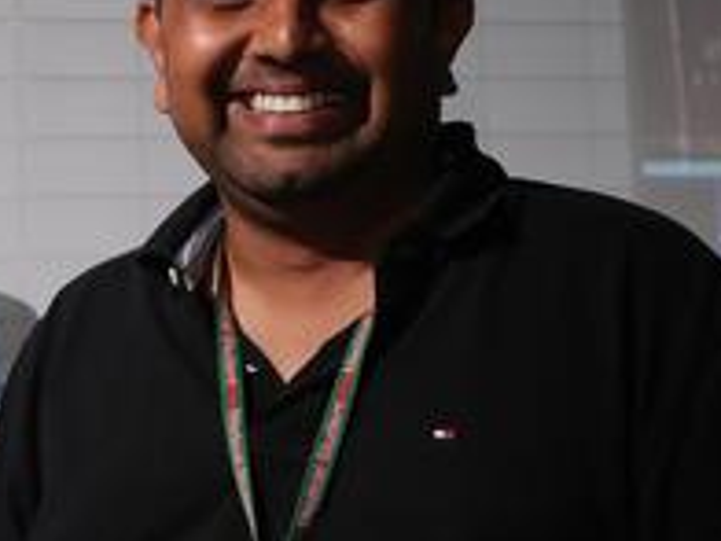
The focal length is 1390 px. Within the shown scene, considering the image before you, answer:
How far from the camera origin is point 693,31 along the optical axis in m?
3.30

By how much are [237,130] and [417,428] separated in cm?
20

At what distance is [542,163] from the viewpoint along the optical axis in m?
3.18

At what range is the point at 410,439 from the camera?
2.65ft

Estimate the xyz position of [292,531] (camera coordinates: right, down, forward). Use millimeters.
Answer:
(-42, 150, 821)

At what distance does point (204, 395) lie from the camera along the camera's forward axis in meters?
0.86

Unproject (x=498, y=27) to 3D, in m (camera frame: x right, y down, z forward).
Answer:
(0.30, -0.54, 3.15)

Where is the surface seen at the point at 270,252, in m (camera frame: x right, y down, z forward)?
(-0.06, -0.01, 0.91)

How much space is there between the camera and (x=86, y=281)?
0.98 metres

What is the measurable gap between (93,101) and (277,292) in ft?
6.77

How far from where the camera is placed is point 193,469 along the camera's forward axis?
0.84 meters

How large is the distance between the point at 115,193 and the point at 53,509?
2066 millimetres

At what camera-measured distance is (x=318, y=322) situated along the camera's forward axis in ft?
2.97

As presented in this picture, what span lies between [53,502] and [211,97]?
0.27 meters

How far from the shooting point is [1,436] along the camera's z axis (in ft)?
3.08

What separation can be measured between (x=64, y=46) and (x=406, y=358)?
2.19 m

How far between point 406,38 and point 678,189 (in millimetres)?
2510

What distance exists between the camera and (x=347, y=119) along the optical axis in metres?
0.83
